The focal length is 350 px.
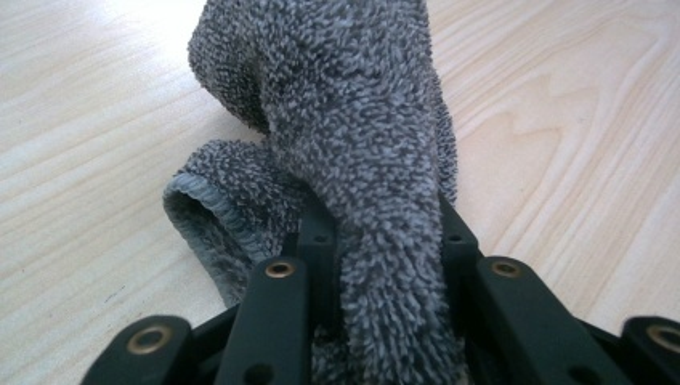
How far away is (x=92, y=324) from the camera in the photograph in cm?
10.6

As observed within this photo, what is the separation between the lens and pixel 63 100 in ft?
0.48

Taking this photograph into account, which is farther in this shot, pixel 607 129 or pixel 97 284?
pixel 607 129

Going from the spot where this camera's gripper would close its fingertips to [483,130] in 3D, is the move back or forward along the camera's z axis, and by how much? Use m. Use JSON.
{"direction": "forward", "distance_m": 0.045}

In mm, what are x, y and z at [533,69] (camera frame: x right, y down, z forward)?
(102, -65, 182)

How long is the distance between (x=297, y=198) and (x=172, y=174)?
0.236 ft

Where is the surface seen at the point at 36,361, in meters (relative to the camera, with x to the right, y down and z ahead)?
(-0.088, 0.049, 0.100)

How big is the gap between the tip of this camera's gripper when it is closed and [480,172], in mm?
61

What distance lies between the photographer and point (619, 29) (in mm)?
206

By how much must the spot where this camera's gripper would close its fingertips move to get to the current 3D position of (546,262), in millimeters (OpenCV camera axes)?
(67, 18, 15)

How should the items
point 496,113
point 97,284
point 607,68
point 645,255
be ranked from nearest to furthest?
point 97,284, point 645,255, point 496,113, point 607,68

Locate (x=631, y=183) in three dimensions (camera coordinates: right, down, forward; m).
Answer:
(0.126, -0.004, 0.150)

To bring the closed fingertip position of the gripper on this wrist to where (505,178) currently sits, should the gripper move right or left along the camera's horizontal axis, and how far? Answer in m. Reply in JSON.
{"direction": "right", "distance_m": 0.060}

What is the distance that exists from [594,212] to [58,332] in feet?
0.64

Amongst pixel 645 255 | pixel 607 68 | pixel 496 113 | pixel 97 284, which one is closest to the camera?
pixel 97 284

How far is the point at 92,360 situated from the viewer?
101 millimetres

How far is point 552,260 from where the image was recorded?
129 millimetres

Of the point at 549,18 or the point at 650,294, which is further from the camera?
the point at 549,18

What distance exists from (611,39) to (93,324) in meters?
0.28

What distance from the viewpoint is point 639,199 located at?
0.479ft

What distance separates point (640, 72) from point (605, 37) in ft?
0.10

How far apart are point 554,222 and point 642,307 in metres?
0.04

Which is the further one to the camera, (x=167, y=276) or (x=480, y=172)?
(x=480, y=172)

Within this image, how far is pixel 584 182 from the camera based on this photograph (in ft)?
0.49

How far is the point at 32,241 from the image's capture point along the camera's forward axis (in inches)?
4.60

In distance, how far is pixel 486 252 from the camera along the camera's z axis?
128mm

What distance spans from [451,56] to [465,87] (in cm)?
2.2
